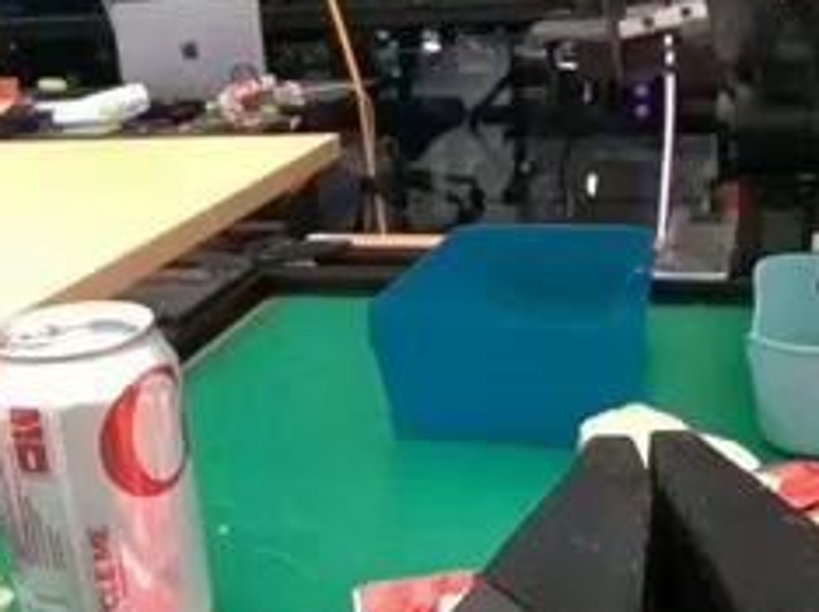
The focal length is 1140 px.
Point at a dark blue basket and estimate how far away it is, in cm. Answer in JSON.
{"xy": [551, 368], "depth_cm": 56.9}
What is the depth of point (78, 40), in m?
3.25
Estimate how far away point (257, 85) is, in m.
2.28
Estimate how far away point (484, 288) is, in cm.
74.2
